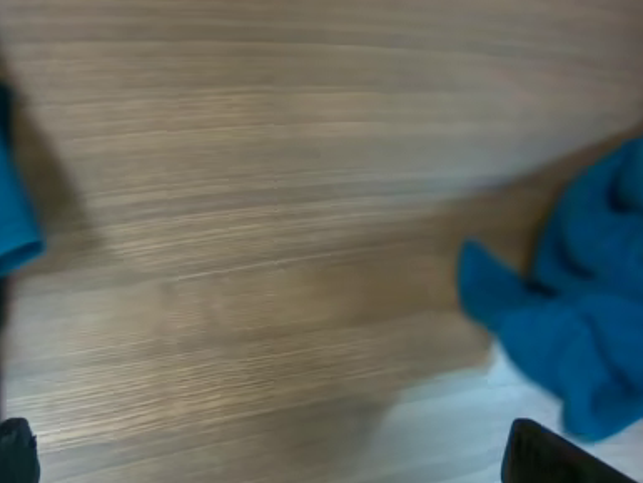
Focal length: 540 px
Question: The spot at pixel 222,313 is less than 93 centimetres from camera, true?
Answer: yes

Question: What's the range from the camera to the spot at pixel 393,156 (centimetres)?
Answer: Somewhere near 46.7 centimetres.

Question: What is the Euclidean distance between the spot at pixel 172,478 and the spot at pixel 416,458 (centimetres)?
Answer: I get 18.9 centimetres.

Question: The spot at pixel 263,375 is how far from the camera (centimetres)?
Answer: It's roughly 39.3 centimetres from the lens.

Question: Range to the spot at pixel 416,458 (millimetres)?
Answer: The depth is 427 millimetres.

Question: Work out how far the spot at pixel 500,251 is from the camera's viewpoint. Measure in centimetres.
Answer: About 49.1 centimetres from the camera.

